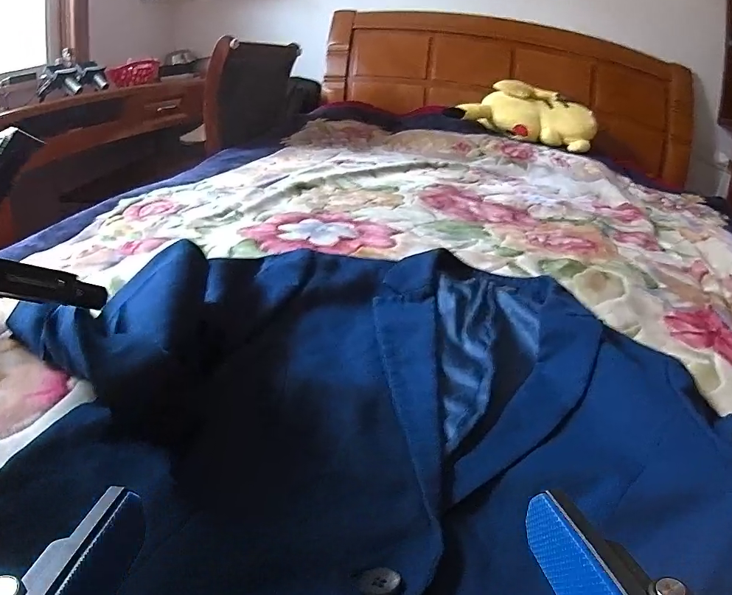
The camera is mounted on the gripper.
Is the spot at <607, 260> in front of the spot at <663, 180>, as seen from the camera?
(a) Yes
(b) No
a
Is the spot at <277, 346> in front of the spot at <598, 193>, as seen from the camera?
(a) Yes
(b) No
a
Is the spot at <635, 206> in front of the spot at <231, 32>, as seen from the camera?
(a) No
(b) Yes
b
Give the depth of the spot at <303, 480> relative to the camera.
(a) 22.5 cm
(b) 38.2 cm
a
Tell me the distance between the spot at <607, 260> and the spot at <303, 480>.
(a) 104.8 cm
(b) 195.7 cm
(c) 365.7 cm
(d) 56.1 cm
d
